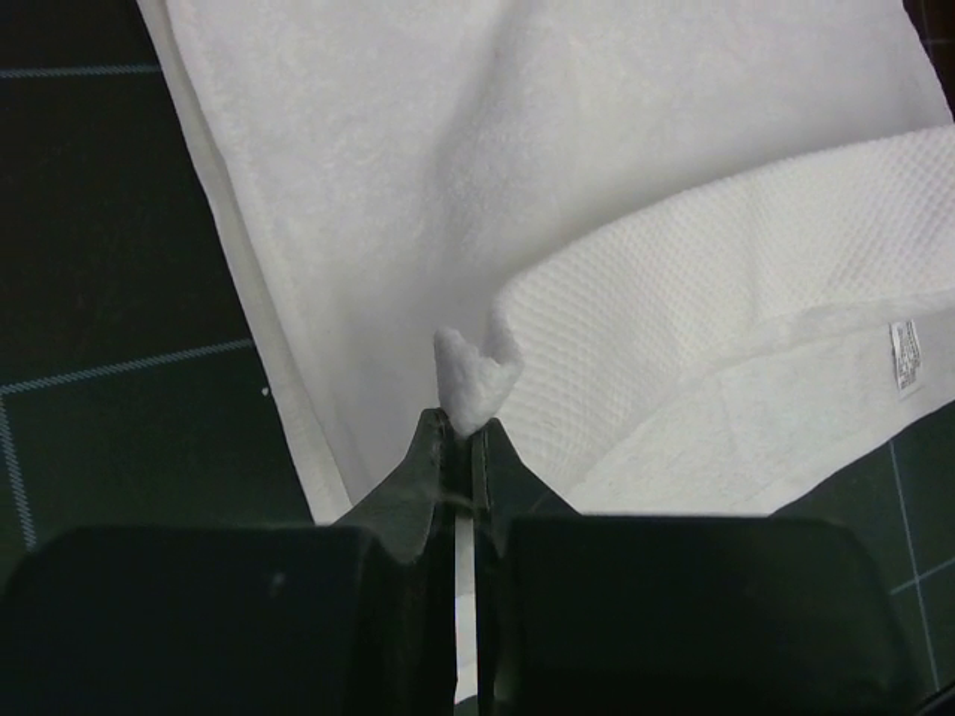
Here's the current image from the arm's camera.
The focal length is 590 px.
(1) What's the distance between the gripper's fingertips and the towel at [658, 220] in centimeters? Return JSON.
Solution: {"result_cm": 12}
